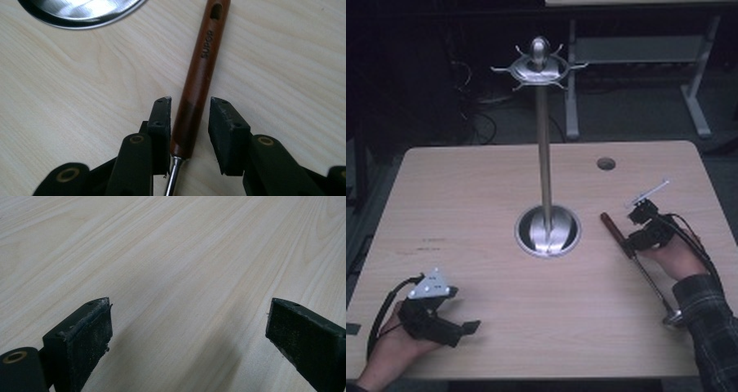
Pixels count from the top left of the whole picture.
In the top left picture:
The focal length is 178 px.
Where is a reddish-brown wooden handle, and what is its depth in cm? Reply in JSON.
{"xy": [199, 73], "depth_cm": 12.5}
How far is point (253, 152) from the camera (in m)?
0.063
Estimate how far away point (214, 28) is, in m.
0.129
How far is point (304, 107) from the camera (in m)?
0.127
